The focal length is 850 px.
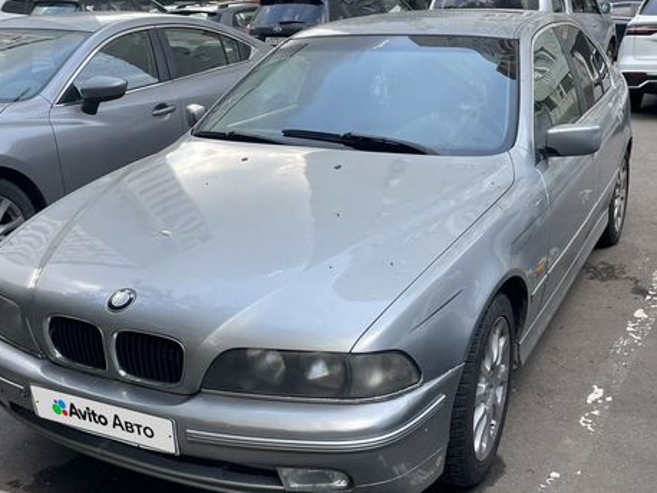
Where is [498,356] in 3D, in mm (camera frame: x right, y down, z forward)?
(625, 403, 3093)

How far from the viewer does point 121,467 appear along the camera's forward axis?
3005 millimetres

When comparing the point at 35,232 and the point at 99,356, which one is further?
the point at 35,232

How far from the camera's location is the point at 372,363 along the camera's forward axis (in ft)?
8.00

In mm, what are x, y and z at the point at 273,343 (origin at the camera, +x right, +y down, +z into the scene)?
(-159, 281, 2455)

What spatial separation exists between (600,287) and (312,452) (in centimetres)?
312

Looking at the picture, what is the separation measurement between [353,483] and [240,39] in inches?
204

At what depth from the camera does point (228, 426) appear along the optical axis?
2.47m

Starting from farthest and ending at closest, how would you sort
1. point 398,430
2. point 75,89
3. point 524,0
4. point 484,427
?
1. point 524,0
2. point 75,89
3. point 484,427
4. point 398,430

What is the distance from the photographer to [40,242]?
10.3 feet

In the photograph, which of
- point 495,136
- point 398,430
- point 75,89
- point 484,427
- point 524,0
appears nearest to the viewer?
point 398,430

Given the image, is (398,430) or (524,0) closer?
(398,430)

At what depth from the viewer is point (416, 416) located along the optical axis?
2.51 metres

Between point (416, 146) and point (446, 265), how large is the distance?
1011mm

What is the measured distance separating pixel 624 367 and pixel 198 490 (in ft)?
6.95

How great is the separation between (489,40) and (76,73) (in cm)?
282

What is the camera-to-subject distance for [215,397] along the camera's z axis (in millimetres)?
2518

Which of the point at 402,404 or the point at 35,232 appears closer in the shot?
the point at 402,404

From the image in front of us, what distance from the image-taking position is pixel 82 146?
549cm

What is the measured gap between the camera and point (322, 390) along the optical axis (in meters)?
2.46

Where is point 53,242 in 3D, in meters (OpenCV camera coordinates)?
(-0.99, -0.01, 3.10)

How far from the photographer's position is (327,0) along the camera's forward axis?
12.7 meters

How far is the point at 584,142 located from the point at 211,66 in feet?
12.4
